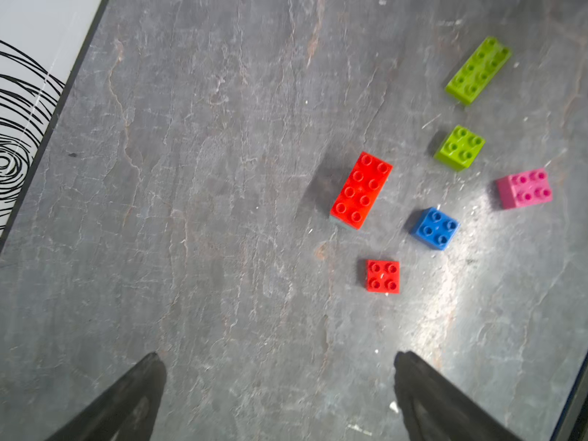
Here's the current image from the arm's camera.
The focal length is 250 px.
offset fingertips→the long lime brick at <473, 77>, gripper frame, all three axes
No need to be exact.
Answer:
8 in to the right; 4 in up; 10 in forward
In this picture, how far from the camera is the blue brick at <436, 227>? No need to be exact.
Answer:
10 in
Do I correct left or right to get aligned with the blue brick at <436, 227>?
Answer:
right
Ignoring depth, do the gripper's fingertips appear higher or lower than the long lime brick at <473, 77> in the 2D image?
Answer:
lower
